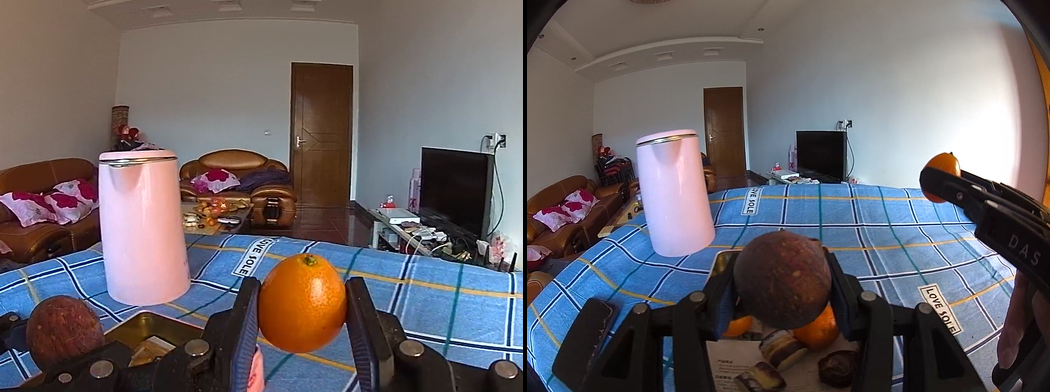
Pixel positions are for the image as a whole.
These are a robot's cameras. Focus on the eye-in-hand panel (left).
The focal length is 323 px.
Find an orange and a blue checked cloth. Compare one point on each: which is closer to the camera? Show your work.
Orange: pixel (302, 303), depth ~ 10.1 cm
Blue checked cloth: pixel (479, 340), depth ~ 30.8 cm
Comparison: 10.1 < 30.8
Answer: orange
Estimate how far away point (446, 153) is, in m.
1.77
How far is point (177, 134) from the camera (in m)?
4.14
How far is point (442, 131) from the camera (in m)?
2.13
